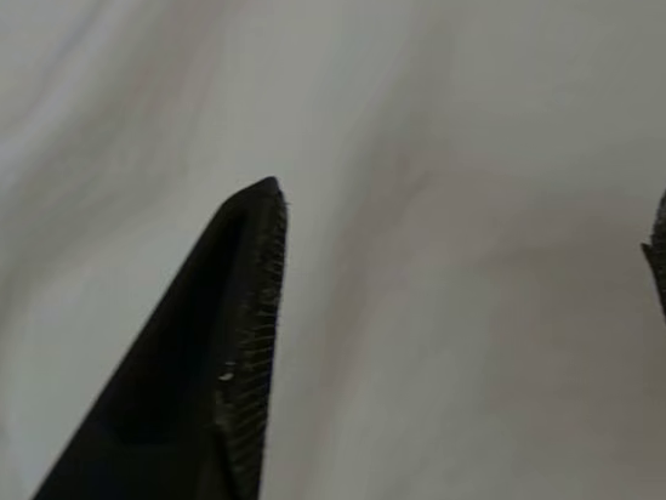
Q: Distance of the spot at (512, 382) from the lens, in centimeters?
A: 18.0 centimeters
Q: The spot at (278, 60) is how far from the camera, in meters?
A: 0.186 meters
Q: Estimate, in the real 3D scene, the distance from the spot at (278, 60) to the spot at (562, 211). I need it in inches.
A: 2.9 inches
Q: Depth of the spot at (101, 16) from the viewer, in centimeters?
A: 20.6 centimeters
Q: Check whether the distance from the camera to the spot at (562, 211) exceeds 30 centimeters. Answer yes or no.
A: no
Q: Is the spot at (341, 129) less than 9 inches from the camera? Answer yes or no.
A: yes
